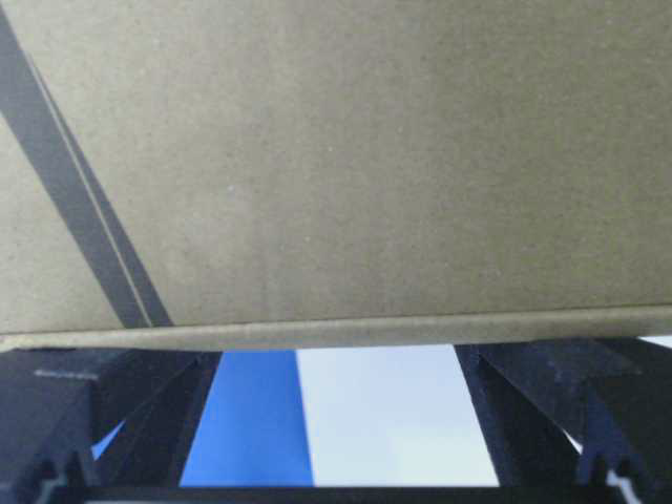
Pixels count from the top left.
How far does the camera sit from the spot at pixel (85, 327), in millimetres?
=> The spot at pixel (85, 327) sits about 108 mm away.
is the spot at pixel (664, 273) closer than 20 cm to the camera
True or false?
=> True.
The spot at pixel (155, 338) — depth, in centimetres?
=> Close to 10.7 cm.
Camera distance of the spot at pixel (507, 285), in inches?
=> Roughly 4.0 in from the viewpoint.
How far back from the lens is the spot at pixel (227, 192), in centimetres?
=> 9.6 cm, roughly.
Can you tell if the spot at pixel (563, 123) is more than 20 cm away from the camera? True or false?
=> False.
